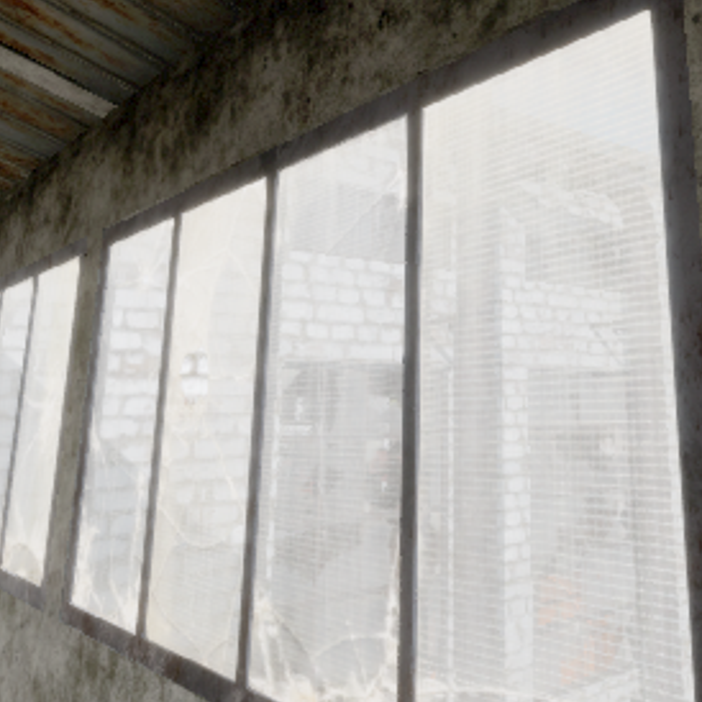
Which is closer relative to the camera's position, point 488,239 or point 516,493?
point 488,239

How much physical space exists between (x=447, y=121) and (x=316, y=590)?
18.7 m

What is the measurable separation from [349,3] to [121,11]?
1.24m

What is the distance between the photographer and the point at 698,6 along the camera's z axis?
1221mm

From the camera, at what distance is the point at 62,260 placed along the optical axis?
168 inches

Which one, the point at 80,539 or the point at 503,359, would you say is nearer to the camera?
the point at 80,539

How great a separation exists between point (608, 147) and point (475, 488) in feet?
24.4

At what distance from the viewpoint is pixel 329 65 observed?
7.43ft

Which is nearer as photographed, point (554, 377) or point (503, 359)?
point (503, 359)

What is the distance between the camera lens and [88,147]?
413 centimetres

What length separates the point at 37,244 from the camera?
15.4ft

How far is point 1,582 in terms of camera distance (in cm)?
445

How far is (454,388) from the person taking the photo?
1195 cm

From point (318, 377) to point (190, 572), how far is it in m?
21.2

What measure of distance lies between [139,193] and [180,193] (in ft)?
1.36

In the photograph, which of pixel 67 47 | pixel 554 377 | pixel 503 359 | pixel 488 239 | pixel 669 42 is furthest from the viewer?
pixel 554 377

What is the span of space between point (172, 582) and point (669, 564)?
25.6 feet

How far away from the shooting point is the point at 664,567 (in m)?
13.6

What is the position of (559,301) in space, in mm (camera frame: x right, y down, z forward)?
(3762, -904, 14369)

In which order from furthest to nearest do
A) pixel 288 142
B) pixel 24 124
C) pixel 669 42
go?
1. pixel 24 124
2. pixel 288 142
3. pixel 669 42

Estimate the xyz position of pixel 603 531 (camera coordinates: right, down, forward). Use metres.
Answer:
(10.55, 7.28, 34.29)

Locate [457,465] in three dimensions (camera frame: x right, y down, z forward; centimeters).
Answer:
(155, 150, 1176)

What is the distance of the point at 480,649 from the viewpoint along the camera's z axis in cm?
1143
